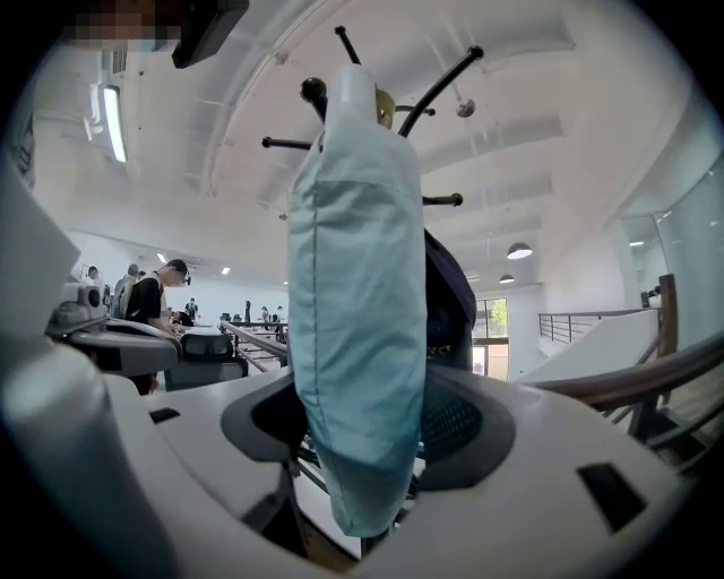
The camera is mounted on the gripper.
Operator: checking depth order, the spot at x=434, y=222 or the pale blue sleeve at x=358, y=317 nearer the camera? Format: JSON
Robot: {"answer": "pale blue sleeve at x=358, y=317"}
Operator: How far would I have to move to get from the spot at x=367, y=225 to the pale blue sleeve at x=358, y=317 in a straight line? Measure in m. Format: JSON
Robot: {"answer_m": 0.04}
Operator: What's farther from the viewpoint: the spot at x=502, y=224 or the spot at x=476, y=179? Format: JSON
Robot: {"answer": "spot at x=502, y=224"}
